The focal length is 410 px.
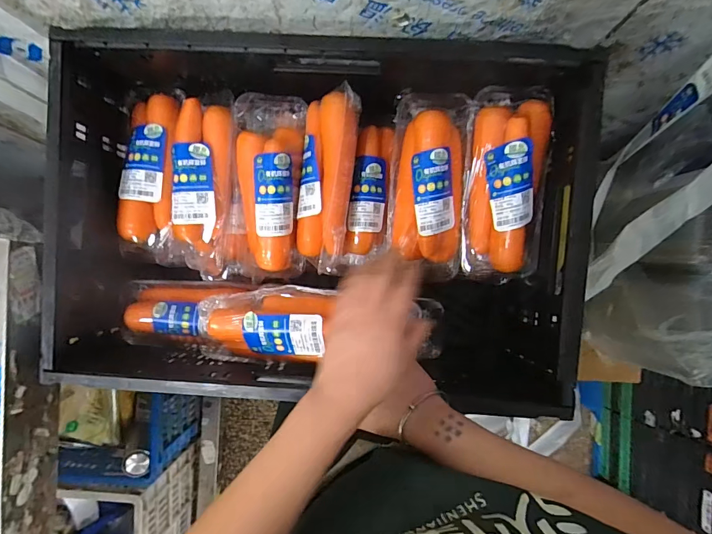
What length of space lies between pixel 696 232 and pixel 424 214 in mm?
402

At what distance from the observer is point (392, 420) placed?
41.0 cm

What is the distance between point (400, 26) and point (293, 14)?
118mm

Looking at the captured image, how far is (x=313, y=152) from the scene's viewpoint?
20.39 inches

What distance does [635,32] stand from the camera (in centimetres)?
51.2

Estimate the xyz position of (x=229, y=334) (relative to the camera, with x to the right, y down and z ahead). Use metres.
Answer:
(-0.163, 0.087, 0.518)

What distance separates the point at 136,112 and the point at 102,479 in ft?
2.826

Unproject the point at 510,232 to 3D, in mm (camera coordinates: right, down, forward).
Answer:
(186, -40, 507)

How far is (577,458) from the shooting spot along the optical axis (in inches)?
49.79

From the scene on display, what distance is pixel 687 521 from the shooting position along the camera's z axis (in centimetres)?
87.9

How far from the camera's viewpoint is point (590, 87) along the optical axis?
44.6 cm

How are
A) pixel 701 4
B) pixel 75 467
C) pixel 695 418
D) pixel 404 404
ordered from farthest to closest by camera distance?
pixel 75 467, pixel 695 418, pixel 701 4, pixel 404 404

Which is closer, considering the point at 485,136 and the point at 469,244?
the point at 485,136

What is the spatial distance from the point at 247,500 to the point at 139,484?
806 mm

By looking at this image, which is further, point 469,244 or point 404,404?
point 469,244

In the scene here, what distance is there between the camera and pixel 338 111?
49.2 centimetres

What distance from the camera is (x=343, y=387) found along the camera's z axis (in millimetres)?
337

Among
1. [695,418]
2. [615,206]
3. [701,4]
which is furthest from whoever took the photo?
[695,418]

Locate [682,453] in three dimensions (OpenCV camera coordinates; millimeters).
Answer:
(686, 393, 868)

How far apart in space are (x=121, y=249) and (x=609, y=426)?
3.977 feet

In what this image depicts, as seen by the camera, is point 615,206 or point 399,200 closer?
point 399,200

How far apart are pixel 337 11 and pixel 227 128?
0.186 m

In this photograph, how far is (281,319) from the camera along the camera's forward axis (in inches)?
19.50
